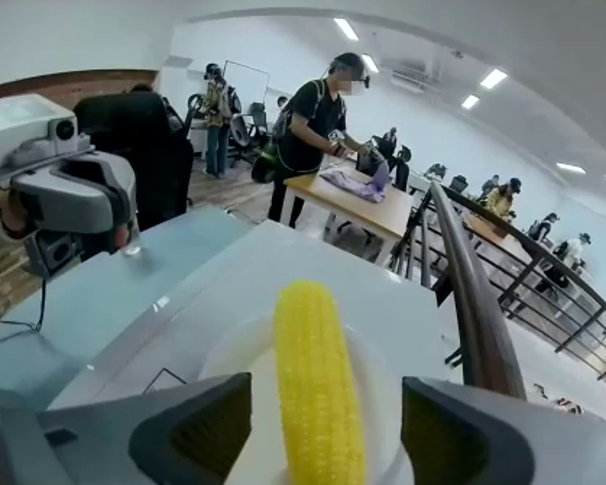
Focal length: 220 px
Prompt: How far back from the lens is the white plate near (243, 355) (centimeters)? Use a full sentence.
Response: From where the picture was taken, the white plate near (243, 355) is about 16.4 cm away.

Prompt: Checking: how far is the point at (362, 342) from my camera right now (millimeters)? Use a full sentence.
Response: Along the camera's viewing axis, the point at (362, 342) is 199 mm out.

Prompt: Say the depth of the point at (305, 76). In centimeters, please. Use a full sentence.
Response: The point at (305, 76) appears at a camera distance of 452.6 cm.

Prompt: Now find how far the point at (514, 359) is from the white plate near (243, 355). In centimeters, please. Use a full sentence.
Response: The direct distance between the white plate near (243, 355) and the point at (514, 359) works out to 37.4 cm.

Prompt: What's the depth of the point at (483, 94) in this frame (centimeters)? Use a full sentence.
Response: In camera coordinates, the point at (483, 94) has a depth of 368.9 cm.

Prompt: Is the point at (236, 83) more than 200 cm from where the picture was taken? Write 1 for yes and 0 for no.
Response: 1

